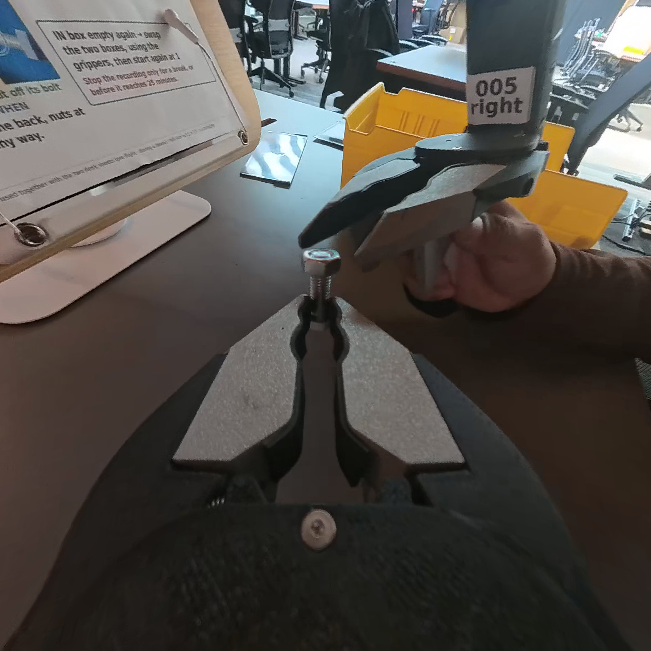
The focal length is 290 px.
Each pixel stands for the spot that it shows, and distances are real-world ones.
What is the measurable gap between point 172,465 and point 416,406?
0.197 feet

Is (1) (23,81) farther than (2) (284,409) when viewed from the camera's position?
Yes

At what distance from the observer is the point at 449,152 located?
17.7 cm

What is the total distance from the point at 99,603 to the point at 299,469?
0.479ft

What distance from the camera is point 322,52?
3913 millimetres

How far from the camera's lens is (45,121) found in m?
0.16

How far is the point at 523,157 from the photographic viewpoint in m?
0.16

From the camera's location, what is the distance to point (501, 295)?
0.23m

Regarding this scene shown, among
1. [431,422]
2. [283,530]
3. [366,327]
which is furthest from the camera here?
[366,327]

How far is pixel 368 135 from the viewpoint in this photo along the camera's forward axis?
30.5cm

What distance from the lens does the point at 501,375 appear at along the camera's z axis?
0.808 ft

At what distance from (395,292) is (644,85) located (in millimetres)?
2064

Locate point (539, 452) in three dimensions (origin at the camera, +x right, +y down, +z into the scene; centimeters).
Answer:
(15.0, 8.9, 20.7)

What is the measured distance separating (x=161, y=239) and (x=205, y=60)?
0.16 meters

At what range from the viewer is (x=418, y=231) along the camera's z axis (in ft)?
0.42

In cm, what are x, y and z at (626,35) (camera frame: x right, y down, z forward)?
(412.4, -396.8, 405.5)

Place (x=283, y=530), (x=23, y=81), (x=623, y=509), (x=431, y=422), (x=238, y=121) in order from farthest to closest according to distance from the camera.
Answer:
(x=238, y=121) → (x=623, y=509) → (x=23, y=81) → (x=431, y=422) → (x=283, y=530)

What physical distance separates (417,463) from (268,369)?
48 millimetres

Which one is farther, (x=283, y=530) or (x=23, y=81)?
(x=23, y=81)

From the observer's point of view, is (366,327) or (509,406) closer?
(366,327)

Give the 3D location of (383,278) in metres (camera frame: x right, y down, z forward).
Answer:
(0.062, -0.049, 0.309)

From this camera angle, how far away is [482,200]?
13.7 cm

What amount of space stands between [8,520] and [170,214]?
0.29m
